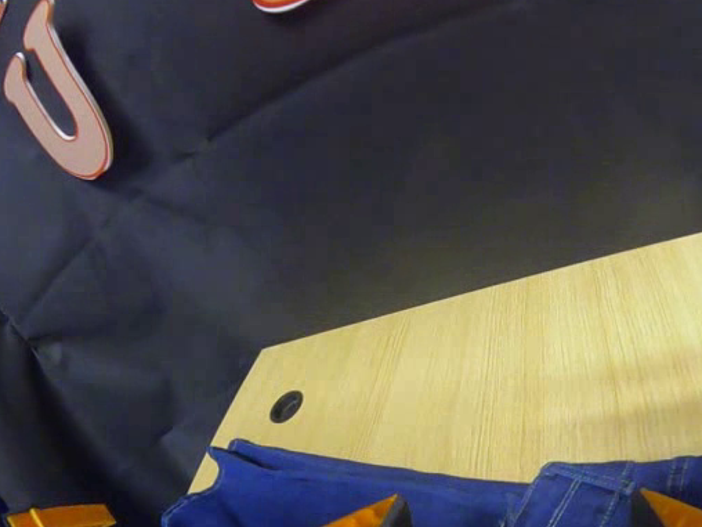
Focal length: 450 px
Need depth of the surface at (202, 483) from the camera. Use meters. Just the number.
0.531

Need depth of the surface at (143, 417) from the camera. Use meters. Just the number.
0.727

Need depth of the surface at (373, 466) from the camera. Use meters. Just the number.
0.361

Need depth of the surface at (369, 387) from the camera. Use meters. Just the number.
0.464

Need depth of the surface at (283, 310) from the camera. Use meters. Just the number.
0.617

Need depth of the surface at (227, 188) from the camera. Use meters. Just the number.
0.487

